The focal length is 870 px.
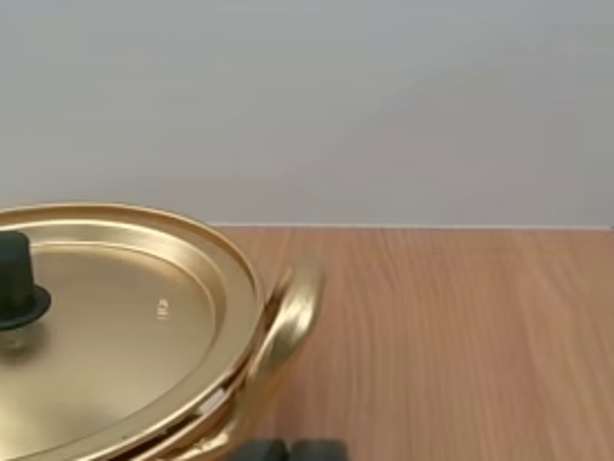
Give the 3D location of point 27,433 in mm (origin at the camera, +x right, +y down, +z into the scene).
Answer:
(-77, 56, 244)

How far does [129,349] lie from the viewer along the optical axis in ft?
0.911

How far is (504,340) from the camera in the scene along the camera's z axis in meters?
0.396

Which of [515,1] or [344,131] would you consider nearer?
[515,1]

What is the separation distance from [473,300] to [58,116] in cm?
24.7

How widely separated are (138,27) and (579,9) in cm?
22.7

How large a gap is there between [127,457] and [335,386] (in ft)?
0.478

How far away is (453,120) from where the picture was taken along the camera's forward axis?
0.468 meters

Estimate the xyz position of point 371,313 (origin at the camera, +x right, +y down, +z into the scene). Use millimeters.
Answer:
(32, 41, 421)

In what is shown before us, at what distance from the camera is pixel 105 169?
19.80 inches

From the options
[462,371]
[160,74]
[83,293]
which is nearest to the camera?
[83,293]

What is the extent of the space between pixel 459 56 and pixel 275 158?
116 mm

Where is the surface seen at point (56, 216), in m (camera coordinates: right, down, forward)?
(-0.099, -0.006, 0.355)

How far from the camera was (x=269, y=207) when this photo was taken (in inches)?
19.83

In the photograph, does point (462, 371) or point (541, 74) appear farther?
point (541, 74)

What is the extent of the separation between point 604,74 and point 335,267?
0.576ft

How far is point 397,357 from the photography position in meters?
0.388

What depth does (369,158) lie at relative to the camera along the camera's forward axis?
0.484m

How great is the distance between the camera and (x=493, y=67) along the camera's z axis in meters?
0.452

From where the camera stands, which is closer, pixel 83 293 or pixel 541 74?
pixel 83 293

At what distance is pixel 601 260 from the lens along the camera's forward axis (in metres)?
0.456

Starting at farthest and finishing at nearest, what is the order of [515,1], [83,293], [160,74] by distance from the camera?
[160,74] → [515,1] → [83,293]
